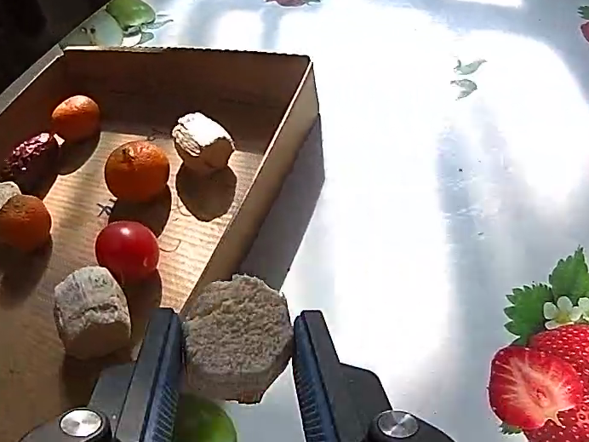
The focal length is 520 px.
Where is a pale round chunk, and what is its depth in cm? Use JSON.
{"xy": [237, 328], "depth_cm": 11.5}
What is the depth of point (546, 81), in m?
0.27
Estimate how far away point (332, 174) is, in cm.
26.5
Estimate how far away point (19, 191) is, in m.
0.30
